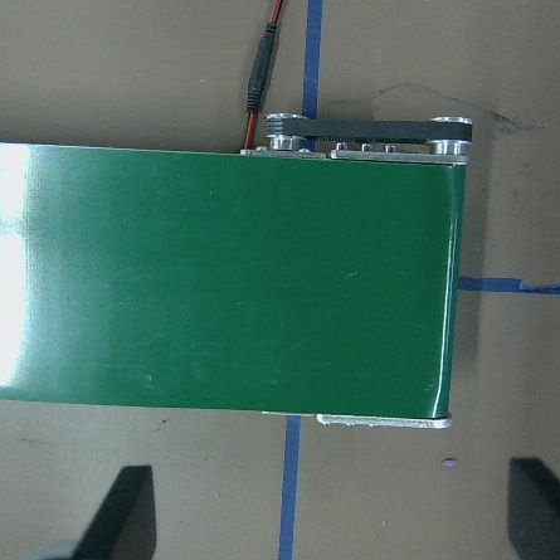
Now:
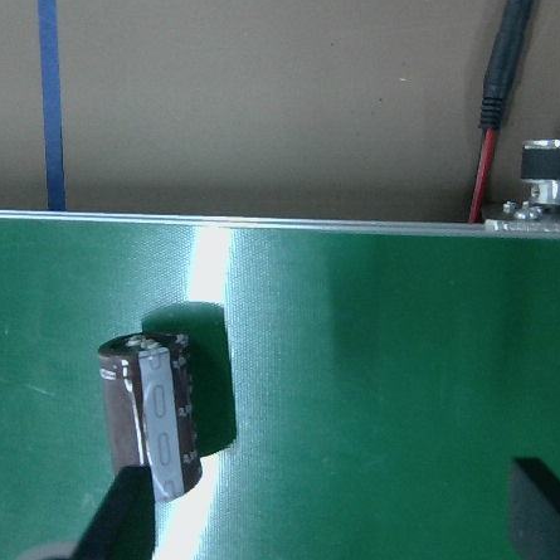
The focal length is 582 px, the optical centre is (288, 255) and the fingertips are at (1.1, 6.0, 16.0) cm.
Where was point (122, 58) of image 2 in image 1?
[10, 49]
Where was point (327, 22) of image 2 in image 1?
[156, 41]
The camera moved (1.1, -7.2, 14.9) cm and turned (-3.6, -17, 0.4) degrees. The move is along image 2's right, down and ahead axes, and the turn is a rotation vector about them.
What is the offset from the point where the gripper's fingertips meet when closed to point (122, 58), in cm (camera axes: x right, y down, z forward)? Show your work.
Same point in image 1: (10, 49)
Lens distortion: small
Without the rotation = (10, 49) rotated by (3.6, 17, -0.4) degrees = (195, 29)
Disparity in x = 195 - 122 = 73 px
Pixels from centre = 195 - 288 = -93 px
Depth = (focal length * move right - pixels from centre * move ahead) / disparity = (582 * 1.1 - (-93) * 14.9) / 73 = (640.2 - (-1385.7)) / 73 = 2025.9 / 73 = 27.8 cm
Right of the camera = (x - centre x) * depth / focal length = (122 - 288) * 27.8 / 582 = -7.9 cm
Down from the camera = (y - centre y) * depth / focal length = (58 - 255) * 27.8 / 582 = -9.4 cm
From the fingertips = (right, down, depth) - fingertips = (-7.9, -9.4, 27.8) - (1.1, 6.0, 16.0) = (-9.0, -15.4, 11.8) cm
Between the fingers? no
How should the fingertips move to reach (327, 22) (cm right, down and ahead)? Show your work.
Same point in image 1: (156, 41)
Lens distortion: small
Without the rotation = (156, 41) rotated by (3.6, 17, -0.4) degrees = (328, 4)
Disparity in y = 4 - 22 = -18 px
Pixels from centre = 4 - 255 = -251 px
Depth = (focal length * move down - pixels from centre * move ahead) / disparity = (582 * (-7.2) - (-251) * 14.9) / (-18) = (-4190.4 - (-3739.9)) / (-18) = -450.5 / (-18) = 25.0 cm
Right of the camera = (x - centre x) * depth / focal length = (327 - 288) * 25.0 / 582 = 1.7 cm
Down from the camera = (y - centre y) * depth / focal length = (22 - 255) * 25.0 / 582 = -10.0 cm
From the fingertips = (right, down, depth) - fingertips = (1.7, -10.0, 25.0) - (1.1, 6.0, 16.0) = (0.6, -16.0, 9.0) cm
Between the fingers? no
